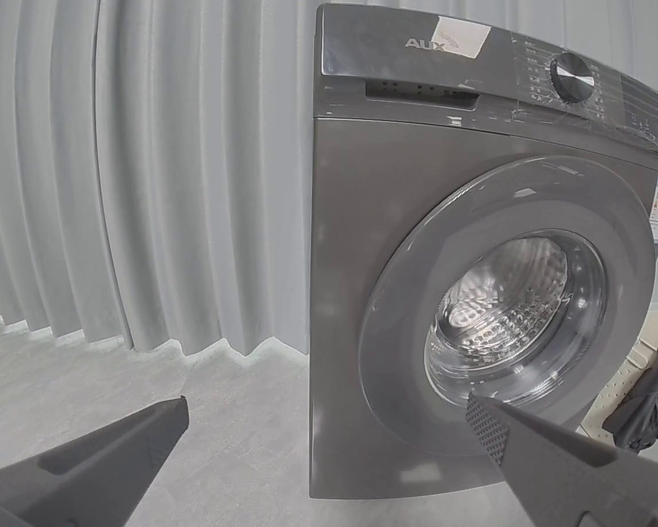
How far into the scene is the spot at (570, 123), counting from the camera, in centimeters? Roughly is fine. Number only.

28

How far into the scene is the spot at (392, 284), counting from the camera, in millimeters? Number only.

320

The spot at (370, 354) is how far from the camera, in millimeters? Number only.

354

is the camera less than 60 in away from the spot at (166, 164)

Yes.

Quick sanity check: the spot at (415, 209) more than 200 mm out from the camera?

Yes.

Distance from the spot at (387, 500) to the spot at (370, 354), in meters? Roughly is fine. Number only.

0.47

